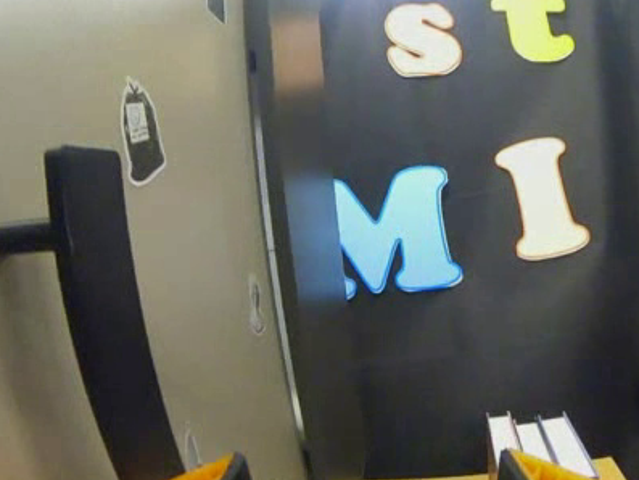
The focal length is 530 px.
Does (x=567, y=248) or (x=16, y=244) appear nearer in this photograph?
(x=16, y=244)

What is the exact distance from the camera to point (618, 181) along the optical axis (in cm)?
98.8

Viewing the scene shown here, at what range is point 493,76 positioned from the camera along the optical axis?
110.1 centimetres

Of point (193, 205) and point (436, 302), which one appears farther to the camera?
point (436, 302)

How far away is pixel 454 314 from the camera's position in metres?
1.011

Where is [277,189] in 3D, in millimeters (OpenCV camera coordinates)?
(-35, -48, 426)

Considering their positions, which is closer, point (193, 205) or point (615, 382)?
point (193, 205)

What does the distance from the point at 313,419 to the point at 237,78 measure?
1.133 ft

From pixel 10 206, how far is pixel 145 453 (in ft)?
0.331

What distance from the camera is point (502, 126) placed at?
3.516 feet

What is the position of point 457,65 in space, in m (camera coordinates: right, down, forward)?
(0.319, -0.468, 1.119)

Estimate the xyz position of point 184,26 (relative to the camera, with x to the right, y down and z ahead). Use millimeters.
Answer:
(-88, -150, 292)

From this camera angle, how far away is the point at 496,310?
997 mm

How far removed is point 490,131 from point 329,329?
73.8cm

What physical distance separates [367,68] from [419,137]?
0.778ft

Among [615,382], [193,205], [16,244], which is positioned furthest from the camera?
[615,382]

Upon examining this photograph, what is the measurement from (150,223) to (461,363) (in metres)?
0.877

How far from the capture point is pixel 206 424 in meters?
0.279

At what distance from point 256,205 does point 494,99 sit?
87.4 centimetres

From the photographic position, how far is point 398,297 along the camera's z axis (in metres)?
1.026

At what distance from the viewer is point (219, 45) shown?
35.2 cm

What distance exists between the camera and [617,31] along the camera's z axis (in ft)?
3.389

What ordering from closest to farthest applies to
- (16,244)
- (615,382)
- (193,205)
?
(16,244)
(193,205)
(615,382)
